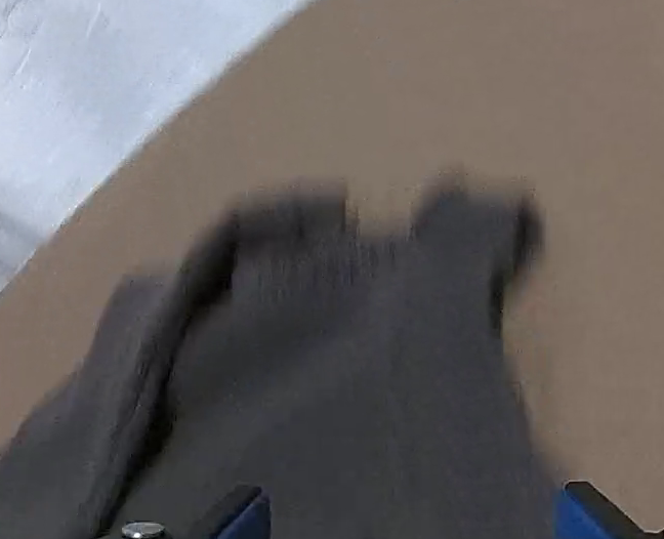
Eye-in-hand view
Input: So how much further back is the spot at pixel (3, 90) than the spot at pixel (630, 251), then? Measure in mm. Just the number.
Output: 546
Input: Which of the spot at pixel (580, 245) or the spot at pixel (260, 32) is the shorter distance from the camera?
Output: spot at pixel (580, 245)
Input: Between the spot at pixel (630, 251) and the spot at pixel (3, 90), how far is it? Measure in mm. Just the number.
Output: 743
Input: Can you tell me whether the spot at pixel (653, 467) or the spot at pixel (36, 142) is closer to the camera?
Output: spot at pixel (653, 467)
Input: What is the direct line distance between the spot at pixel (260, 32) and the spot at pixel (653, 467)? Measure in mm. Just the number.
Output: 646
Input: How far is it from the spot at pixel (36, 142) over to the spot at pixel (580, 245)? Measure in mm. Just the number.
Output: 710
